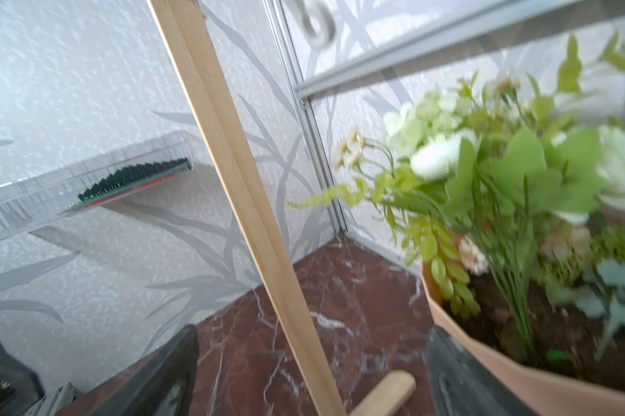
Does reaching the flower pot at pixel (555, 394) mean moving the hand left or right?
It's right for the flower pot at pixel (555, 394).

Need the vertical delta between the gripper's pointing axis and the flower pot at pixel (555, 394) in end-effector coordinates.
Jog 8 cm down.

